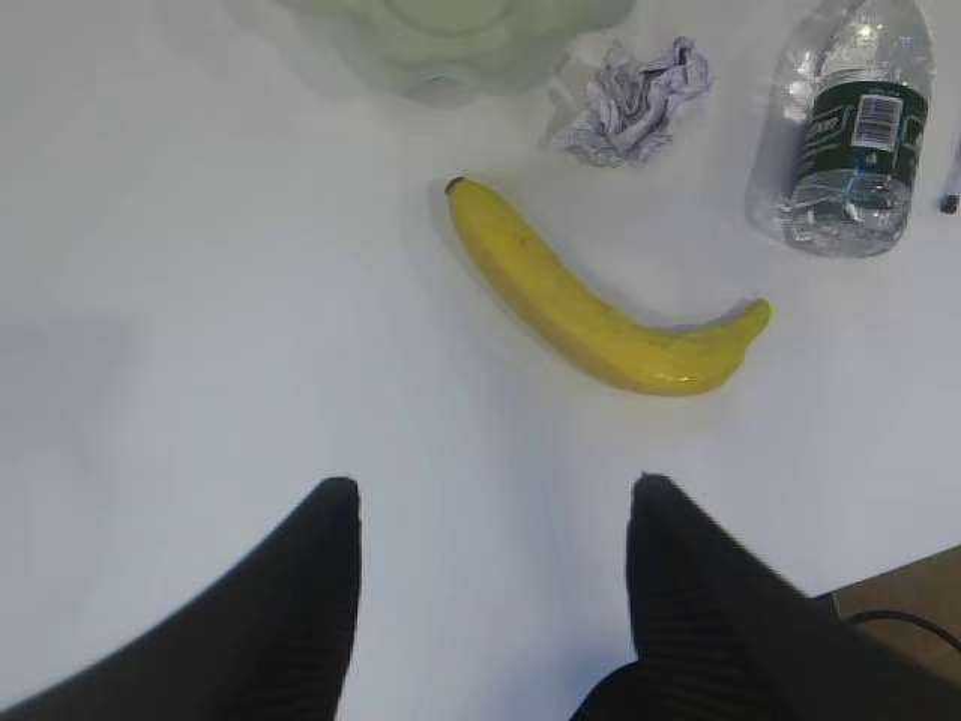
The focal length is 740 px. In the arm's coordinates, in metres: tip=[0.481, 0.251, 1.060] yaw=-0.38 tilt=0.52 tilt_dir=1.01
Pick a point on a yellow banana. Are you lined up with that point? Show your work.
Yellow banana: at (593, 298)
Where the gripper would land: (430, 469)
Gap right in the picture ~ 0.084 m
Gap up in the picture ~ 0.093 m
Picture right, in the arm's axes = (cos(yaw), sin(yaw)) = (cos(-0.38), sin(-0.38)) = (0.929, -0.371)
Picture up, in the arm's axes = (-sin(yaw), cos(yaw)) = (0.371, 0.929)
Move = gap right * picture right + gap up * picture up = 0.084 * (0.929, -0.371) + 0.093 * (0.371, 0.929) = (0.113, 0.055) m
Goal = tip + move = (0.481, 0.251) + (0.113, 0.055) = (0.594, 0.306) m
Distance to move = sqrt(0.113**2 + 0.055**2) = 0.126 m
Lined up (within 0.02 m)? 0.126 >= 0.02, so no
